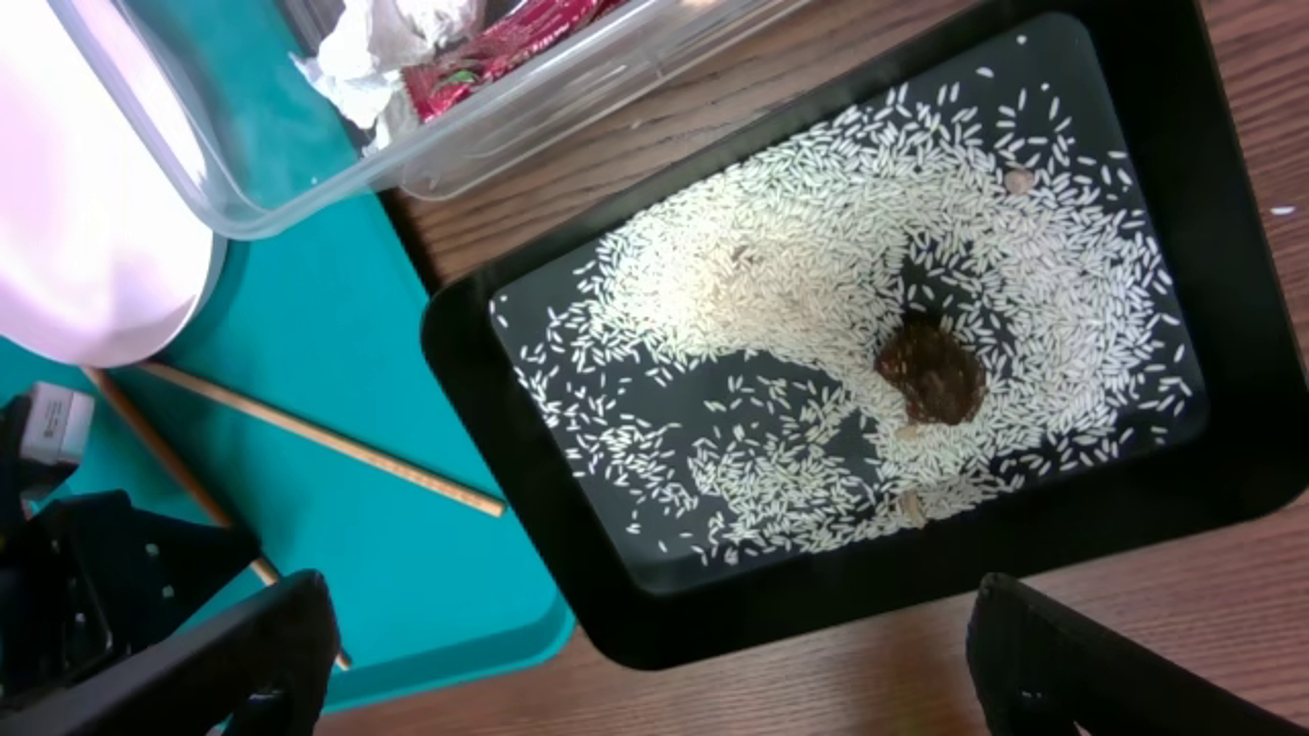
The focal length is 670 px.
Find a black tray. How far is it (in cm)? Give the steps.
Pixel: (1220, 479)
Edges: (480, 445), (1258, 220)
Size in pixels = sqrt((1258 - 480)^2 + (445 - 220)^2) = 810 px
Physical size ≈ 28.5 cm
Distance = focal length * physical size / size in pixels = 670 * 28.5 / 810 = 23.6 cm
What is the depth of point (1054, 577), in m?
0.28
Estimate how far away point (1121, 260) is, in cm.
23.7
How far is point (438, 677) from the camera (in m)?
0.36
